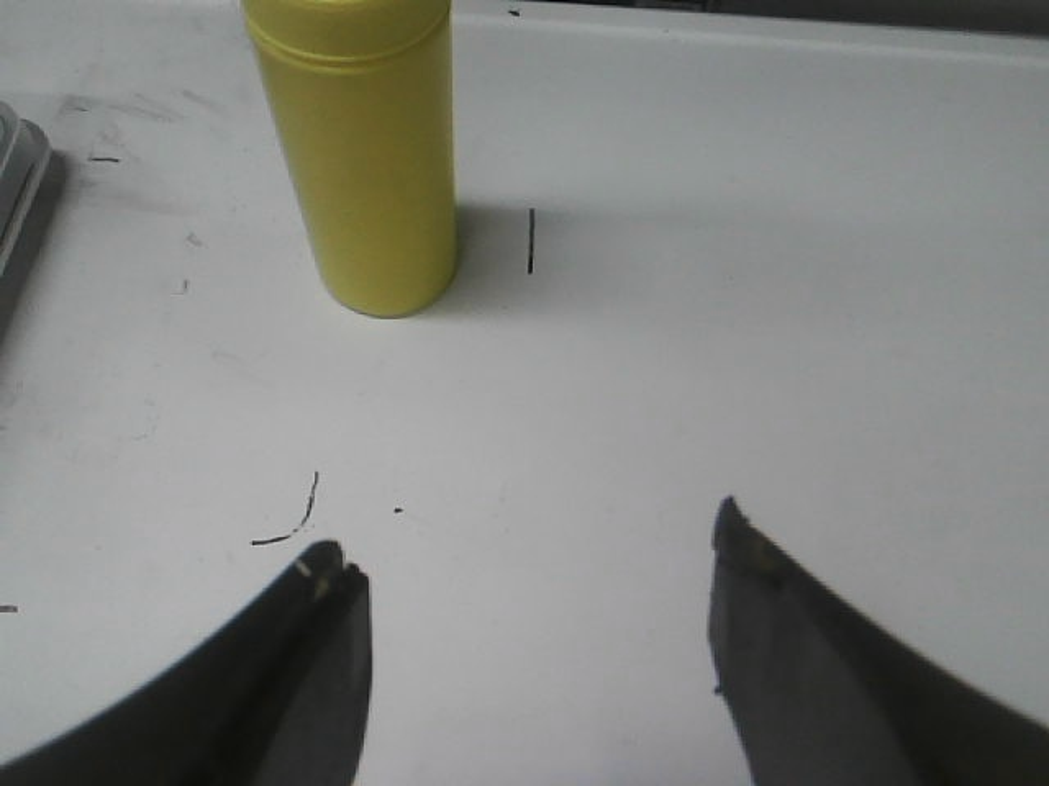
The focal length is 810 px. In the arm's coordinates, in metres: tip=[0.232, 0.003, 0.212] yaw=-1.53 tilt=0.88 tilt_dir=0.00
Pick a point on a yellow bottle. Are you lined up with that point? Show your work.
Yellow bottle: at (354, 69)
Where the gripper would land if lowered straight down: (521, 739)
Offset right in the image ≈ -0.047 m
Offset up in the image ≈ 0.163 m
Image right, in the arm's axes = (cos(yaw), sin(yaw)) = (cos(-1.53), sin(-1.53)) = (0.041, -0.999)
Image up, in the arm's axes = (-sin(yaw), cos(yaw)) = (0.999, 0.041)
Move = offset right * image right + offset up * image up = -0.047 * (0.041, -0.999) + 0.163 * (0.999, 0.041) = (0.161, 0.054) m
New position = tip + move = (0.232, 0.003) + (0.161, 0.054) = (0.393, 0.057) m
Distance to move = sqrt(0.161^2 + 0.054^2) = 0.170 m
Lined up (within 0.02 m)? 0.170 >= 0.02, so no
